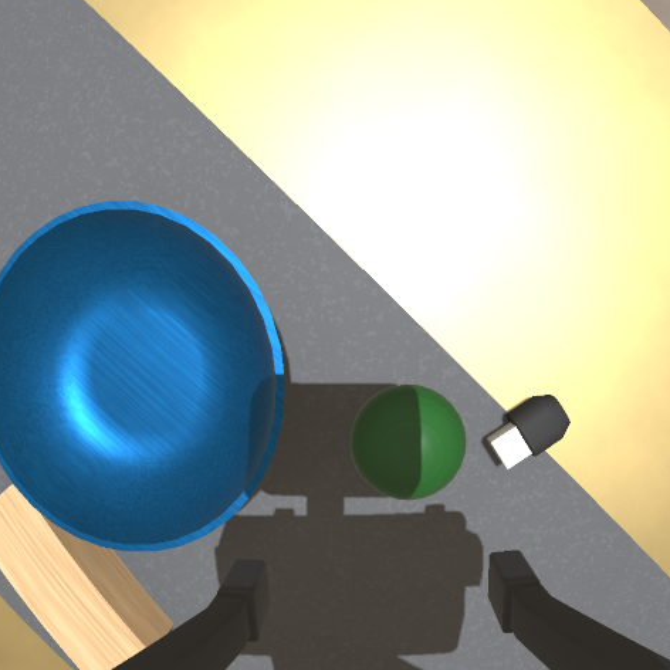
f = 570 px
how do i move the hand so it points straight at the plug @ (530,429), left/right and up/down
(in mm) Roughly is fine. Just the number. Positive means left and down.
Answer:
(-59, -19)
Am I, at my fingertips, closer than 200 mm to the ball @ (408,442)?
Answer:
Yes.
The block @ (70,585) — left of the gripper or not?
Answer:
Yes.
The spot at pixel (567,550), left of the hand or right of it?
Answer:
right
Does the bowl @ (129,376) appear on the right-hand side relative to the gripper?
Answer:
No.
to point at the spot at pixel (618,129) how must the gripper move in left right and up down
(in mm) Roughly is fine. Just the number. Positive means left and down.
Answer:
(-108, -145)
How much more must the gripper move forward for its fingers to be level with the block @ (70,585) (mm)? Roughly is fine. Just the number.
Answer:
78
